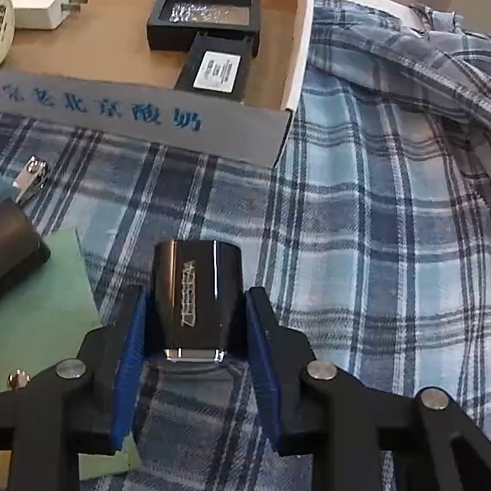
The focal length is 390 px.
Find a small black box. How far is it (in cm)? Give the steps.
Location: (217, 70)
Opposite edges: (186, 58), (248, 70)
Size in pixels = sqrt((248 - 186)**2 + (70 - 58)**2) = 63 px
True size ~ 3.4 cm
Distance from the camera = focal length * true size / size in pixels = 390 * 3.4 / 63 = 21.0 cm
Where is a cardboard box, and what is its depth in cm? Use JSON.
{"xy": [124, 106], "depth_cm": 16.9}
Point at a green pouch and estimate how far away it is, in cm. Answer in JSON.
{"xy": [29, 317], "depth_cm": 12.9}
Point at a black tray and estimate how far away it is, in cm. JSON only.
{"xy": [203, 12], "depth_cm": 23.7}
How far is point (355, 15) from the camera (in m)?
0.24
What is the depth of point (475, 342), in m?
0.13
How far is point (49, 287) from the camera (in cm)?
13.5
